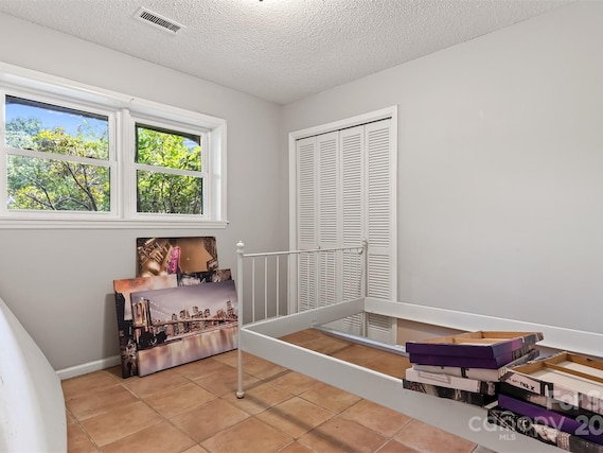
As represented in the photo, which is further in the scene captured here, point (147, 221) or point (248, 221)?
point (248, 221)

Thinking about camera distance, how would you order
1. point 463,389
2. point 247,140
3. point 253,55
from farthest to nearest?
1. point 247,140
2. point 253,55
3. point 463,389

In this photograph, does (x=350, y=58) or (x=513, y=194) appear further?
(x=350, y=58)

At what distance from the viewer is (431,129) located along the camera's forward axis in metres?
2.80

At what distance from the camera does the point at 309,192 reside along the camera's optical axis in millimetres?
3773

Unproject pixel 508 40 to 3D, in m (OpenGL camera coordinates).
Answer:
(1.45, 1.30, -2.39)

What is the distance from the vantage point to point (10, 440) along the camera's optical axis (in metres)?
1.03

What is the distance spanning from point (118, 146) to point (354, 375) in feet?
8.43

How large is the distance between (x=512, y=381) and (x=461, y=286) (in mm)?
1689

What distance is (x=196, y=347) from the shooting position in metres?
2.94

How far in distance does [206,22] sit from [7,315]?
2.20 meters

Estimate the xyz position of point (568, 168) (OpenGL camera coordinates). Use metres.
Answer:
(1.70, 0.37, -2.16)

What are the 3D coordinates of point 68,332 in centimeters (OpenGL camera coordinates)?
(-170, -77, -264)

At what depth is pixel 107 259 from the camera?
2.82m

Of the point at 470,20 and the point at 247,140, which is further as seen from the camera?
the point at 247,140

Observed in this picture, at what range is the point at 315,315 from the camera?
2592 millimetres

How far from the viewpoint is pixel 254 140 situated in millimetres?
3813

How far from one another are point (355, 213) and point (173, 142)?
1.85 meters

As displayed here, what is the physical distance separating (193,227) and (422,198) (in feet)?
6.74

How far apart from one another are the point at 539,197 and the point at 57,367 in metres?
3.55

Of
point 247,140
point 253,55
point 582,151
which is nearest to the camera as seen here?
point 582,151

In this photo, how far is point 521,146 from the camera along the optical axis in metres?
2.34

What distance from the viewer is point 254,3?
7.17ft
